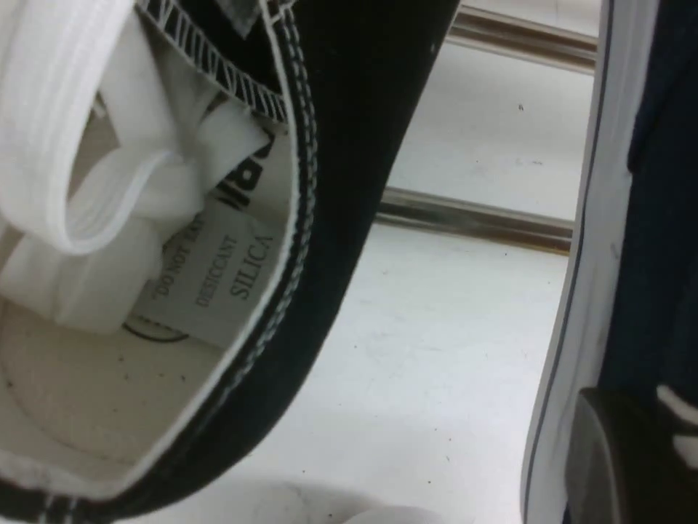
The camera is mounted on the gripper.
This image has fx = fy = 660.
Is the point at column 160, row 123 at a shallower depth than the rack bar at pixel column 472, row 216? yes
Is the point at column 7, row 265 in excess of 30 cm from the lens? no
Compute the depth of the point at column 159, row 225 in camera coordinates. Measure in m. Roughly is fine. about 0.13 m
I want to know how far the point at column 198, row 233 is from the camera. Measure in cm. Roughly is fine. about 13 cm
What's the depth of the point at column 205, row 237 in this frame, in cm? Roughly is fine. about 13 cm
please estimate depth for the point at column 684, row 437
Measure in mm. about 94 mm
